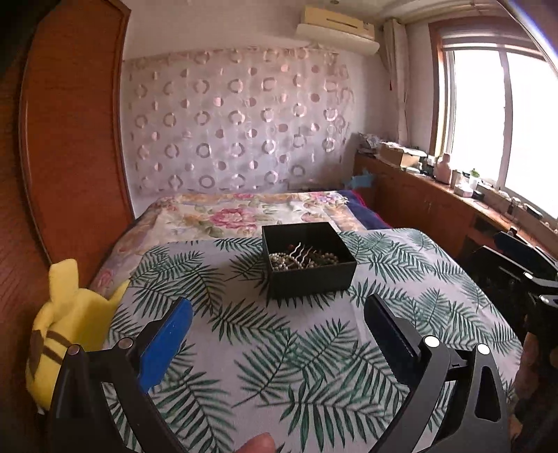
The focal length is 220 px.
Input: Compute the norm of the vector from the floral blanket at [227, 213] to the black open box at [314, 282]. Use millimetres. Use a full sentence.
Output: distance from the floral blanket at [227, 213] to the black open box at [314, 282] is roughly 1025 millimetres
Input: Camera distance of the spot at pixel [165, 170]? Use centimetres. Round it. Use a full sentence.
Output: The distance from the camera to the spot at pixel [165, 170] is 184 centimetres.
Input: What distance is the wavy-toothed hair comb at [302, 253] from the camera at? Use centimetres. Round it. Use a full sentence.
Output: Seen from the camera, the wavy-toothed hair comb at [302, 253] lies at a depth of 37 centimetres.
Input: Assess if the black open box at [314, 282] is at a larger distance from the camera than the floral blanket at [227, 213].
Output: Nope
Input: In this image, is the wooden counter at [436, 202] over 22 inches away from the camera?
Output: Yep
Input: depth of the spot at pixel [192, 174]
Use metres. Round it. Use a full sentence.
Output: The range from the camera to the spot at pixel [192, 174] is 1.93 metres.
